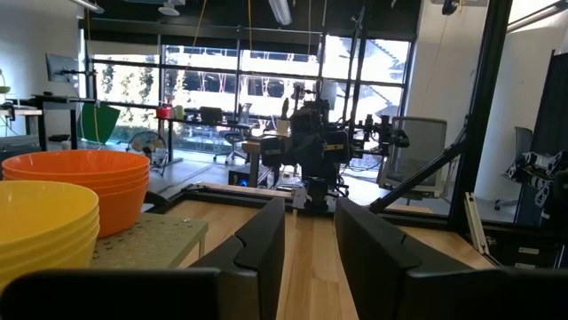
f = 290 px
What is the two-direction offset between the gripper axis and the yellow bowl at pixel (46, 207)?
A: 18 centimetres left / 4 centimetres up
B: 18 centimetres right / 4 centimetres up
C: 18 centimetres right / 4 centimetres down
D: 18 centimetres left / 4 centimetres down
D
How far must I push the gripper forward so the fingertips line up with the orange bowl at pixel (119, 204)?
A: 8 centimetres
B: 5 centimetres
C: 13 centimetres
C
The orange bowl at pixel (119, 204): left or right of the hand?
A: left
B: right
A
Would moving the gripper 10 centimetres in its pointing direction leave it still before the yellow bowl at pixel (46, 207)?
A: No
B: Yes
A
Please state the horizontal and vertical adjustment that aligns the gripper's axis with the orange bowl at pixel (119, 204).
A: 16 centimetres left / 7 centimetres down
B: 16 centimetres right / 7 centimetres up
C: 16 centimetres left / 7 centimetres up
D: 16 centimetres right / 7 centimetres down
A
